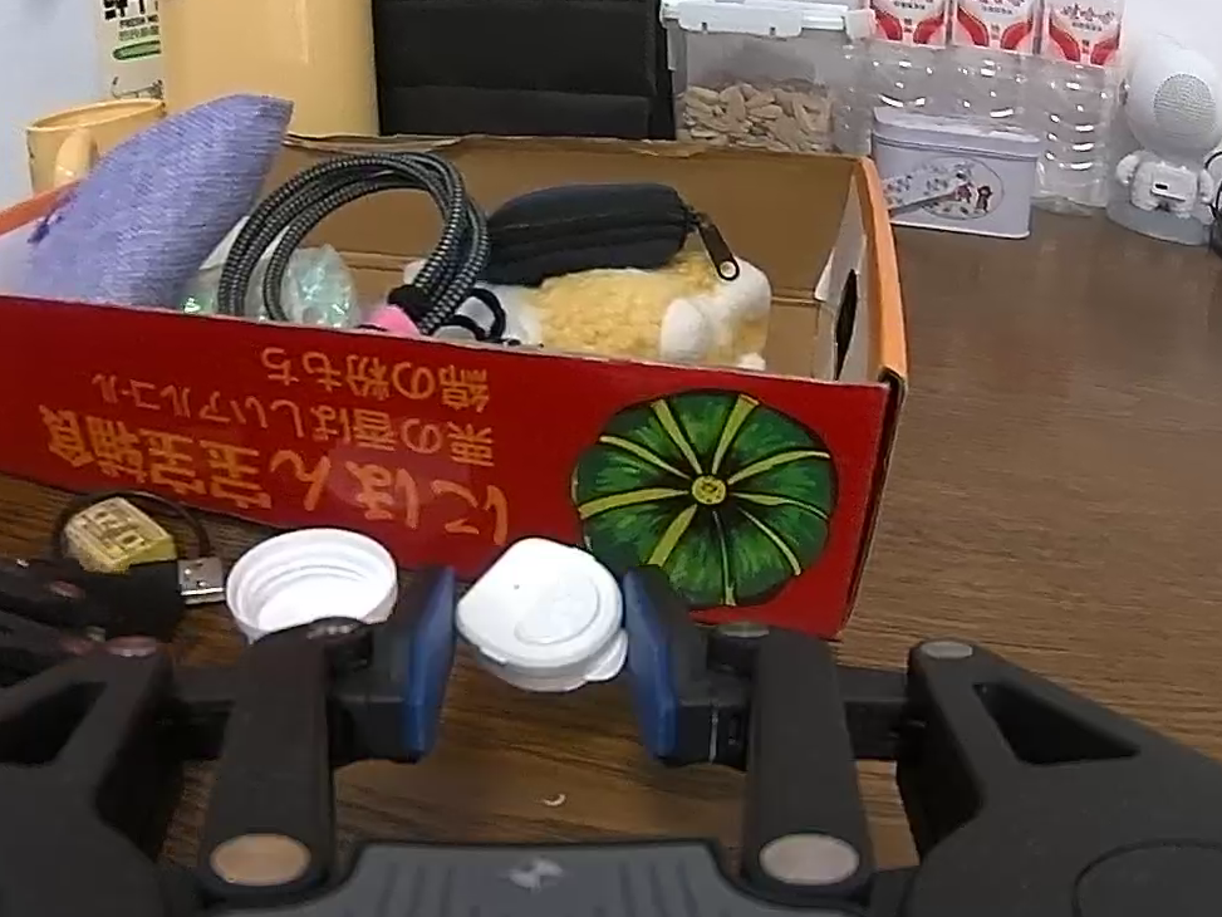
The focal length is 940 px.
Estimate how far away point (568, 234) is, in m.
0.286
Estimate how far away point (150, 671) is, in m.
0.083
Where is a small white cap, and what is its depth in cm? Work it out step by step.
Position in the image: (297, 578)
Endpoints: (224, 593), (395, 567)
Apparent size = sqrt((395 - 224)^2 + (593 - 567)^2) = 173 px
Physical size ≈ 4.2 cm
Distance = focal length * physical size / apparent size = 940 * 4.2 / 173 = 22.8 cm
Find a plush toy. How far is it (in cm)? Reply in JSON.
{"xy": [680, 312], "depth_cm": 25.8}
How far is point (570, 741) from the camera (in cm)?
18.9
